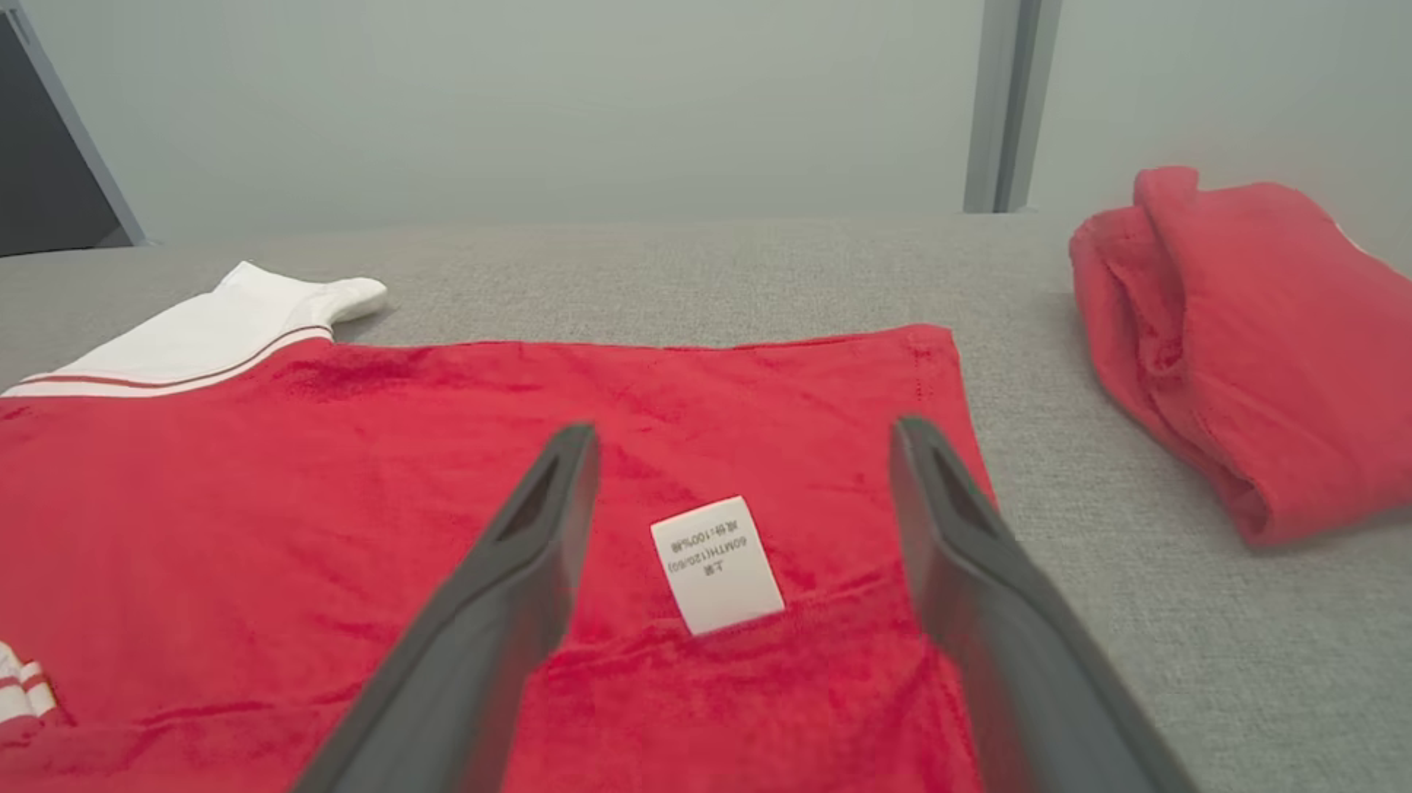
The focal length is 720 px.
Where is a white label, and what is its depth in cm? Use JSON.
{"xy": [712, 557], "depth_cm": 17.9}
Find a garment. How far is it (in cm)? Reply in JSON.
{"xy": [193, 518], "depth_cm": 24.3}
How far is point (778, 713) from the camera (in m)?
0.17
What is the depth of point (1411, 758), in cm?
16.8
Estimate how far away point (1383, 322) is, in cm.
25.5
